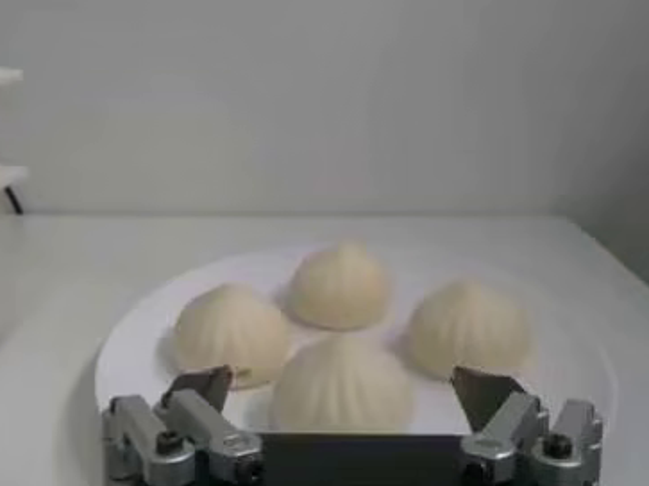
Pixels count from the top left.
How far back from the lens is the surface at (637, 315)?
Around 19 inches.
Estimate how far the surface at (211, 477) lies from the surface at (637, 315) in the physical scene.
approx 18 inches
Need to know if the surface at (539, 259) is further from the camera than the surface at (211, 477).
Yes
